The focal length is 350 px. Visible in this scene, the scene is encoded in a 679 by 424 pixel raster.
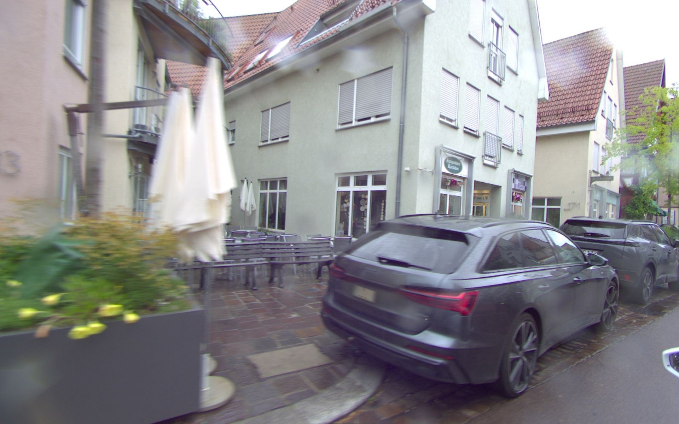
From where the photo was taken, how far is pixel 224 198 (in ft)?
7.97

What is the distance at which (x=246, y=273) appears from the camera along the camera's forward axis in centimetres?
600

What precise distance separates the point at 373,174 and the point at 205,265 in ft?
26.2

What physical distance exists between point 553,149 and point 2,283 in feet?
67.0

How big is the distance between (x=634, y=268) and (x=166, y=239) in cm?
765

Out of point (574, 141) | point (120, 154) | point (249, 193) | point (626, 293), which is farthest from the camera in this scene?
point (574, 141)

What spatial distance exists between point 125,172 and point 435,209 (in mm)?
7374

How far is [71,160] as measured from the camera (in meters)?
5.17

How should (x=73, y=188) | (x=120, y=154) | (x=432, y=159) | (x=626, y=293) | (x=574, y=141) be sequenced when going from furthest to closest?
(x=574, y=141), (x=432, y=159), (x=120, y=154), (x=626, y=293), (x=73, y=188)

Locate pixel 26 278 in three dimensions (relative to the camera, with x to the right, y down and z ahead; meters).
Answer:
(-2.21, 0.43, 2.44)

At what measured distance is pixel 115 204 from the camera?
6977 millimetres

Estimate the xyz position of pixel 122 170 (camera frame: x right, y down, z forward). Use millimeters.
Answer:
(-4426, -852, 7020)

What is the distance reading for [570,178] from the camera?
1710cm

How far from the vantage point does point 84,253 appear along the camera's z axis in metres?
2.26

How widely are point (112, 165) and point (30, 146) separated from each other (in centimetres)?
211

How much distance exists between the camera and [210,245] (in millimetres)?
2452

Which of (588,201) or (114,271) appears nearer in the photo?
(114,271)

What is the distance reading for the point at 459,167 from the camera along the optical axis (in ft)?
34.5

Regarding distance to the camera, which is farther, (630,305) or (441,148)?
(441,148)

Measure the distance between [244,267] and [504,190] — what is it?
10.2 metres

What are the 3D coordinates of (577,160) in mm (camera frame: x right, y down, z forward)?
(11442, -2548, 16924)

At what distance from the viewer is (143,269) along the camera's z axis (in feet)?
7.98

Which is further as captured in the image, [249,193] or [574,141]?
[574,141]
